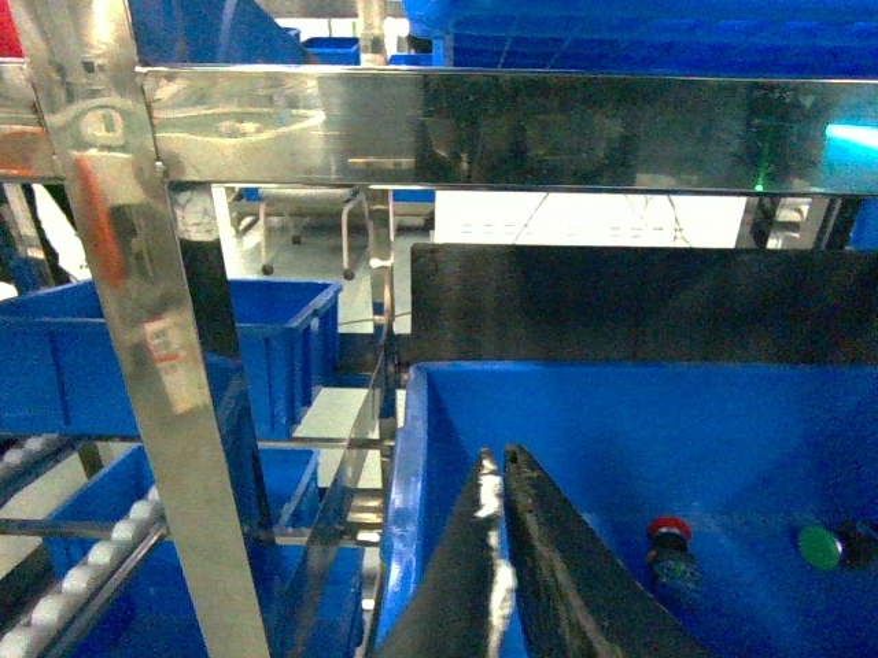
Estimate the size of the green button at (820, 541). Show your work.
Physical size ≈ 3.7 cm
Endpoints: (820, 527), (820, 568)
Apparent size = 568 - 527 = 41 px
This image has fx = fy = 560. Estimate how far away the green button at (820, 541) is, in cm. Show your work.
Distance = focal length * physical size / apparent size = 560 * 3.7 / 41 = 50.5 cm
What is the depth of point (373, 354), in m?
1.006
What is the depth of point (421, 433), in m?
0.395
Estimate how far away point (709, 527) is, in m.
0.545
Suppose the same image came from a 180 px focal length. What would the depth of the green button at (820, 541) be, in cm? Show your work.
Distance = focal length * physical size / apparent size = 180 * 3.7 / 41 = 16.2 cm
